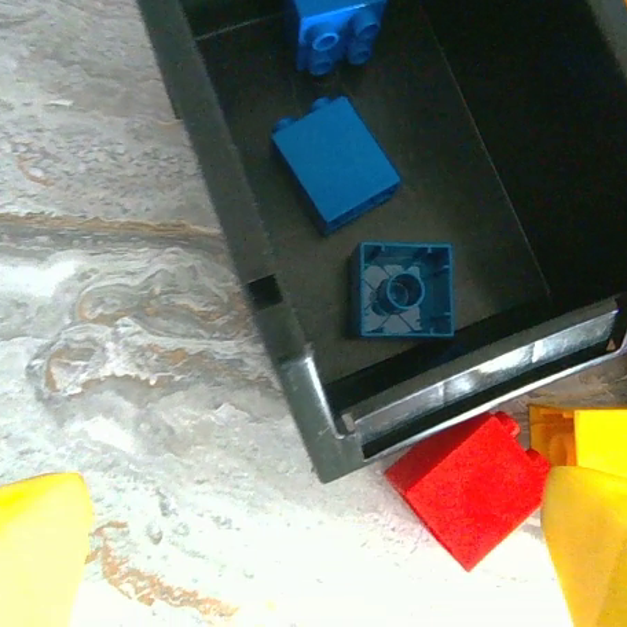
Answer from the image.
Q: What's the left-right and up-down distance between where the gripper is pointing and the black bin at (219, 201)? Answer in centimeters. Round it.
A: left 2, up 4
Q: What's the distance between the gripper's fingertips and the red brick? Answer in centimeters. Round it. Just the number.
A: 9
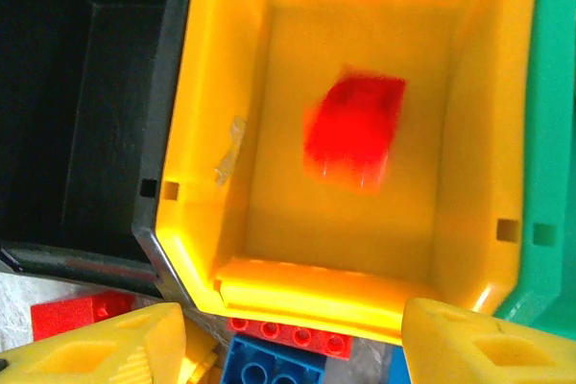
Q: What's the left-right and up-down distance between where the gripper is pointing and the green bin at (552, 90)? Answer in centimeters. Round it.
A: right 8, up 5
Q: What's the distance between the gripper's fingertips and the red brick at (353, 131)? Answer in centimeters. Round it. Just the number.
A: 10
